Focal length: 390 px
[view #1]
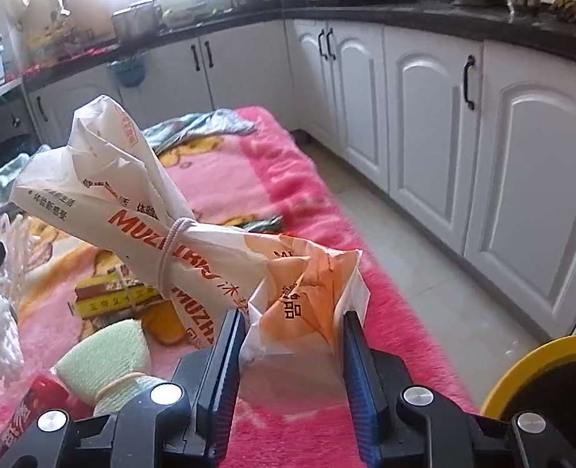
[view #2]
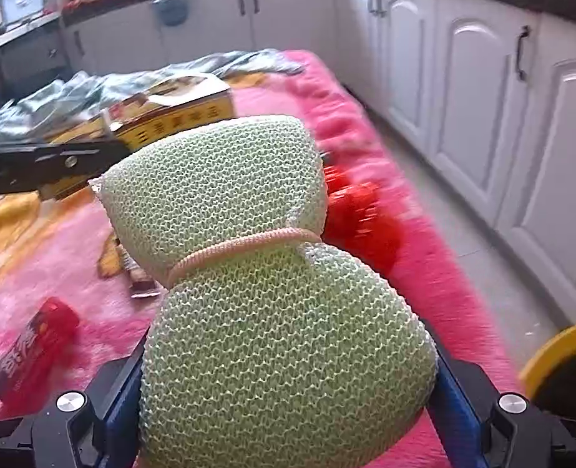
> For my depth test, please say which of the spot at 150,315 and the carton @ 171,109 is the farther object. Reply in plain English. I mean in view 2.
I'd go with the spot at 150,315.
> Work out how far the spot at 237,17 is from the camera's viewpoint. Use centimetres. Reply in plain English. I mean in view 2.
Its depth is about 152.9 centimetres.
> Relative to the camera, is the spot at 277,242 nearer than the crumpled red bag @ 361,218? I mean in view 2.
yep
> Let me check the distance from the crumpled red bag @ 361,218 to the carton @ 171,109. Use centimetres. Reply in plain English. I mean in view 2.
Around 14.4 centimetres.
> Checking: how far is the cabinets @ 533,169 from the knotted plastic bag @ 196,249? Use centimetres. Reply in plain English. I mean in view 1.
Estimated: 76.0 centimetres.
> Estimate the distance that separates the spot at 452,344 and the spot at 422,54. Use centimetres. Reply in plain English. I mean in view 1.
Looks like 75.3 centimetres.
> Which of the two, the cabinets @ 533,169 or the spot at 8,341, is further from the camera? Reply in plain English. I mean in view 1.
The cabinets @ 533,169, it's more distant.
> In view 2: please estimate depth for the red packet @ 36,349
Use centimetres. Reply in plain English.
About 21.9 centimetres.
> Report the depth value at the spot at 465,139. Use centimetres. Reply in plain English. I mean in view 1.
Looks like 84.0 centimetres.
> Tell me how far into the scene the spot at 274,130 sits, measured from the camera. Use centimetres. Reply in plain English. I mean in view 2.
The camera is 13.0 centimetres from the spot at 274,130.
